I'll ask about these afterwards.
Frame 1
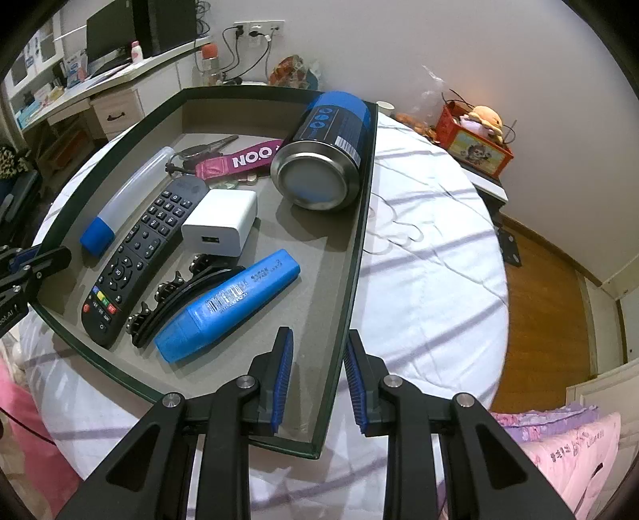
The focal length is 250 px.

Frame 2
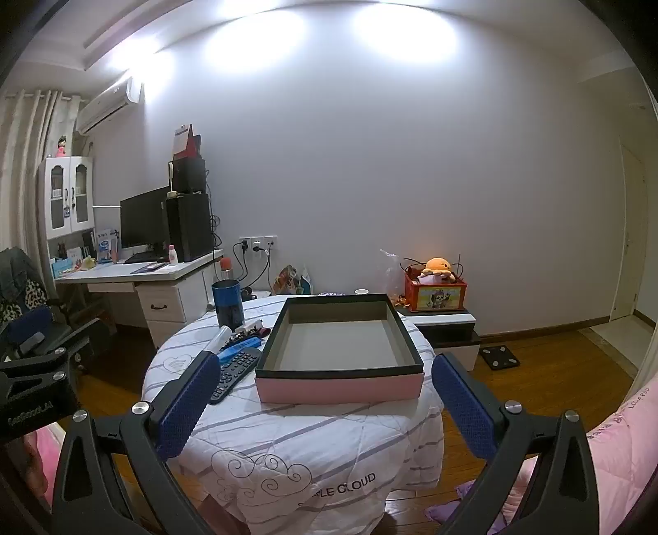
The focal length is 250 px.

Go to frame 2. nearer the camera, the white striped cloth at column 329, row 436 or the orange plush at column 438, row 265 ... the white striped cloth
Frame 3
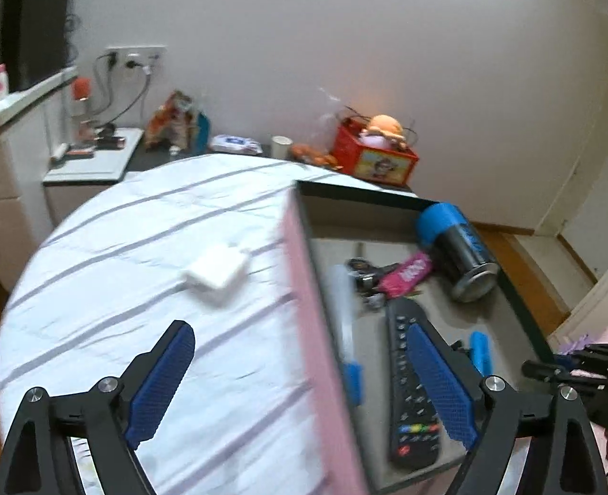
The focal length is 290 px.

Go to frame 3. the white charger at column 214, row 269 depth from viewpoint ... 22.7 cm
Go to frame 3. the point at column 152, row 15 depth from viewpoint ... 70.9 cm
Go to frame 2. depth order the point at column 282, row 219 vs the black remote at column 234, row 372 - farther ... the point at column 282, row 219
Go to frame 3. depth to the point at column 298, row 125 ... 119.2 cm
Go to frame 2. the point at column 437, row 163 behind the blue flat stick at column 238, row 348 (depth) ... 81.8 cm
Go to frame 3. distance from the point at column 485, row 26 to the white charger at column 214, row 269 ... 168.3 cm
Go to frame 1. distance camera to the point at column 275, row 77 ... 82.4 cm
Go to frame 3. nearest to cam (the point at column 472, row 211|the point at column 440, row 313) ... the point at column 440, row 313
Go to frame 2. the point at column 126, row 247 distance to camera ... 160.2 cm
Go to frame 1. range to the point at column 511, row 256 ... 116.2 cm
